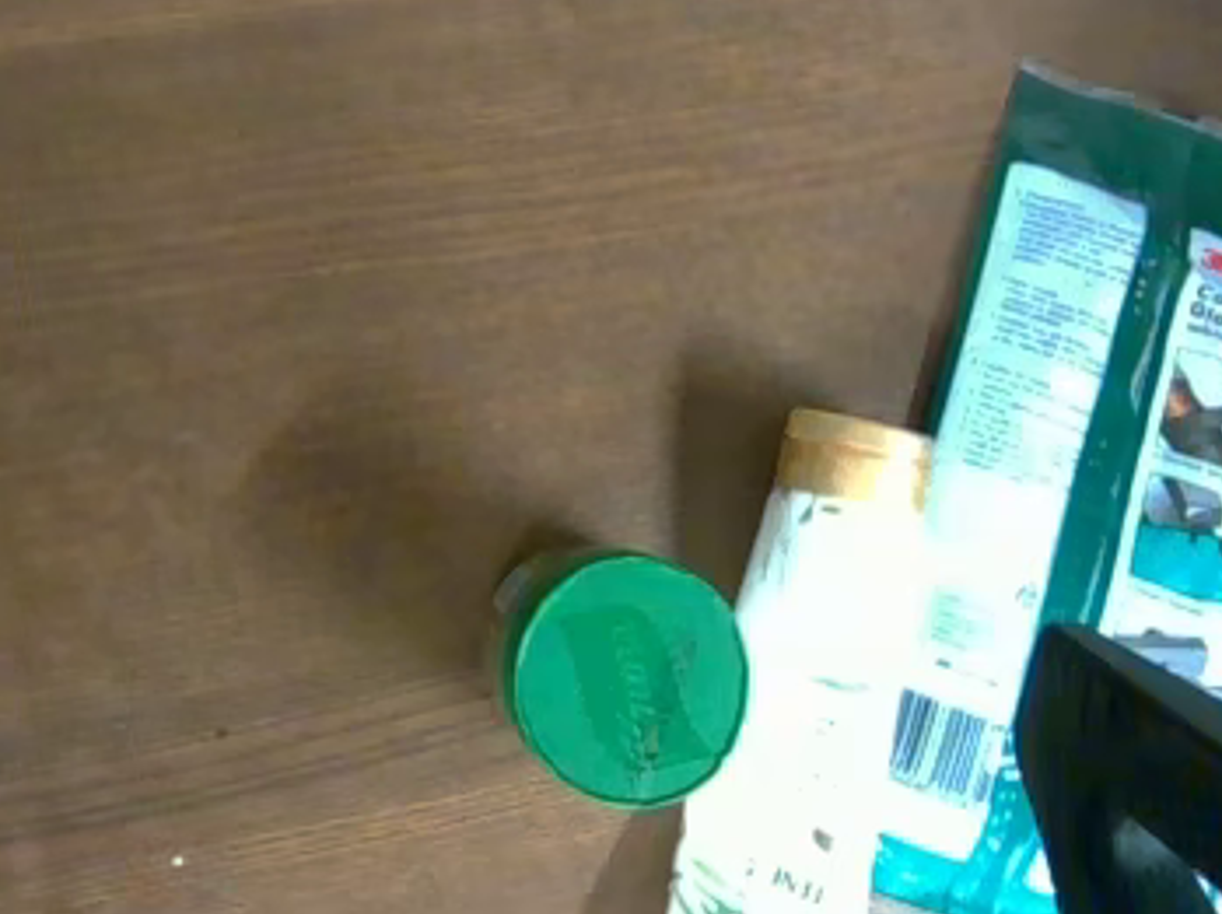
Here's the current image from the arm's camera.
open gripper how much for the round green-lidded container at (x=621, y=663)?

About 2.7 inches.

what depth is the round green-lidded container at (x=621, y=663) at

About 12.1 inches.

